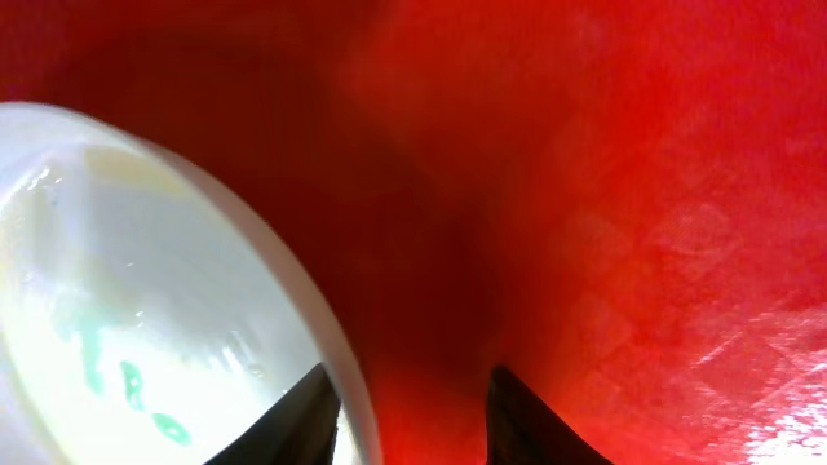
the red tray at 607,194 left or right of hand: right
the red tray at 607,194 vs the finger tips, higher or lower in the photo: higher
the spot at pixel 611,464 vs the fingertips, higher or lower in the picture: lower
